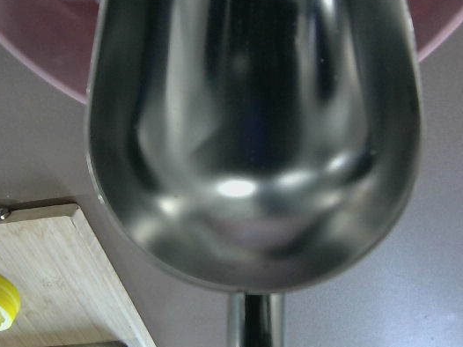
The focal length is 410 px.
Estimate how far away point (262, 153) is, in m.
0.129
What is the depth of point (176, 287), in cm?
37.3
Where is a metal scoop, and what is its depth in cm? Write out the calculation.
Pixel: (252, 134)
Endpoints: (90, 169), (415, 169)
Apparent size = 415 − 90 = 325 px
Real size ≈ 11.0 cm
Distance from the camera = focal length × real size / apparent size = 410 × 11.0 / 325 = 13.9 cm
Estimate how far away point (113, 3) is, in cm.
13.3
